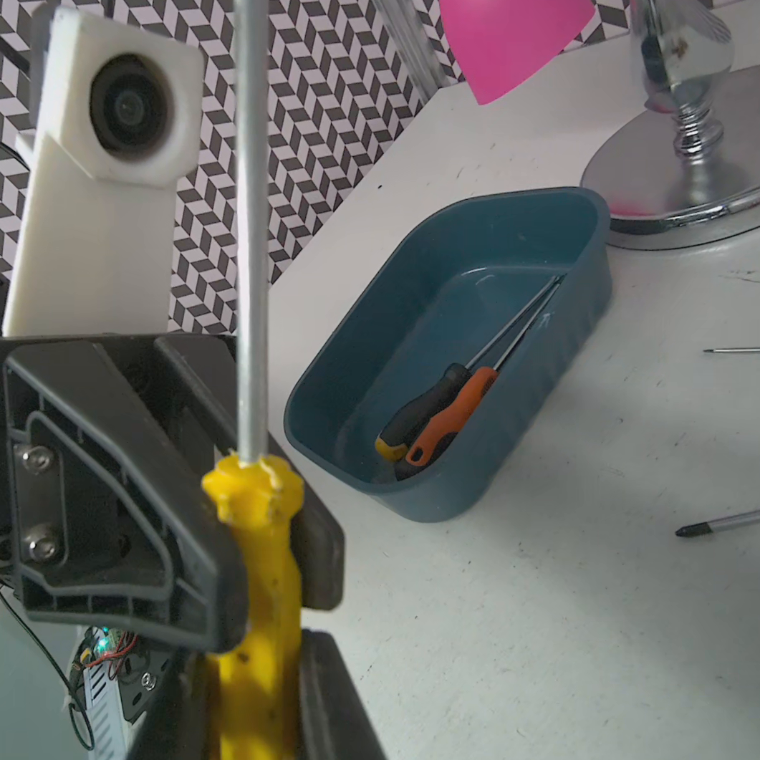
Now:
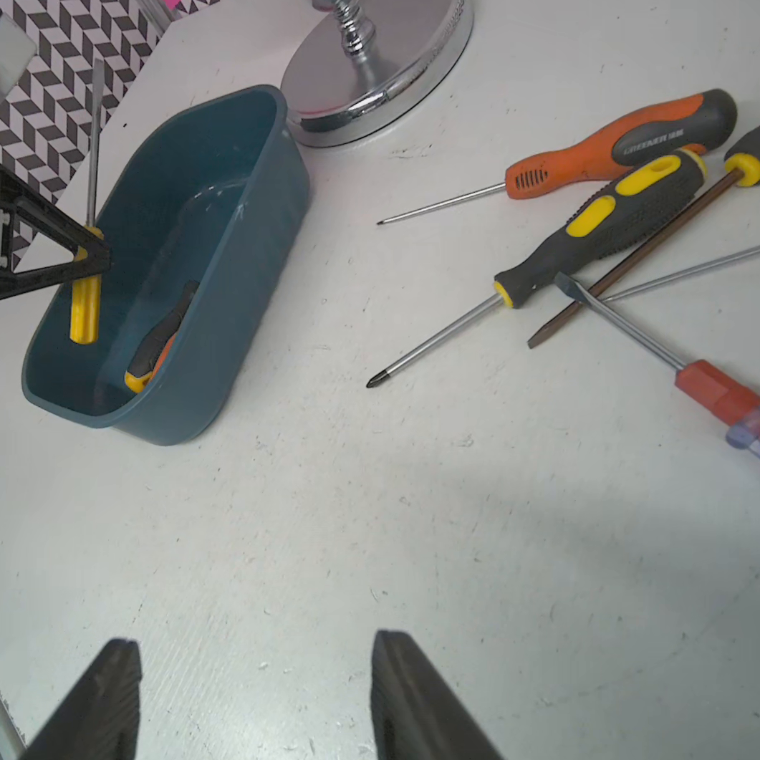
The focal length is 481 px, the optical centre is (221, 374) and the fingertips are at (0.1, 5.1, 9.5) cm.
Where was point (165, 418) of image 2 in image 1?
[426, 499]
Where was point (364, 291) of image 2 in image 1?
[679, 424]
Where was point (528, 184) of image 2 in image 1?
out of view
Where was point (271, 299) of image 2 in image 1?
[547, 399]
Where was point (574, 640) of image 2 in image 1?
out of view
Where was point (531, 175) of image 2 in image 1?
out of view
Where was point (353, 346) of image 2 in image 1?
[658, 481]
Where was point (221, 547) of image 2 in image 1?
[468, 643]
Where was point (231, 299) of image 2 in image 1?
[514, 400]
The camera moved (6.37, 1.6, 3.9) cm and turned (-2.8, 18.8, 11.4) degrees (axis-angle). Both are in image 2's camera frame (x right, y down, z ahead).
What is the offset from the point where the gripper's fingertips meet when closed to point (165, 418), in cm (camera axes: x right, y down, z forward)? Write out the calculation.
In image 1: (426, 499)
Lens distortion: small
Corrected for the turn = (426, 499) rotated by (2.8, -18.8, -11.4) degrees = (273, 441)
Parallax in x = 273 - 165 = 108 px
Pixels from centre = 273 - 221 = 52 px
Depth = (focal length * move right - pixels from centre * move ahead) / parallax = (481 * 6.37 - 52 * 3.9) / 108 = (3063.97 - 202.8) / 108 = 2861.17 / 108 = 26.5 cm
Right of the camera = (x - centre x) * depth / focal length = (165 - 221) * 26.5 / 481 = -3.1 cm
Down from the camera = (y - centre y) * depth / focal length = (418 - 374) * 26.5 / 481 = 2.4 cm
From the fingertips = (right, down, depth) - fingertips = (-3.1, 2.4, 26.5) - (0.1, 5.1, 9.5) = (-3.2, -2.7, 17.0) cm
Would the fingertips close on that exact spot? no
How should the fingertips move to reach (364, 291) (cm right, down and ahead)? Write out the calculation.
In image 1: (679, 424)
Lens distortion: small
Corrected for the turn = (679, 424) rotated by (2.8, -18.8, -11.4) degrees = (442, 333)
Parallax in x = 442 - 364 = 78 px
Pixels from centre = 442 - 221 = 221 px
Depth = (focal length * move right - pixels from centre * move ahead) / parallax = (481 * 6.37 - 221 * 3.9) / 78 = (3063.97 - 861.9) / 78 = 2202.07 / 78 = 28.2 cm
Right of the camera: about 8.4 cm
Down from the camera: about -4.6 cm
From the fingertips = (right, down, depth) - fingertips = (8.4, -4.6, 28.2) - (0.1, 5.1, 9.5) = (8.3, -9.7, 18.7) cm
Would the fingertips close on that exact spot? no
